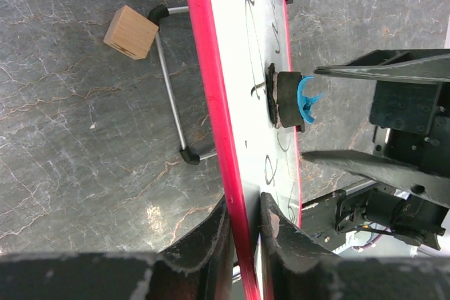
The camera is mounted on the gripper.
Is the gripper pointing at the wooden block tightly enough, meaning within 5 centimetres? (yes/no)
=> No.
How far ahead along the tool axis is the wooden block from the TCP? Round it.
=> 15 centimetres.
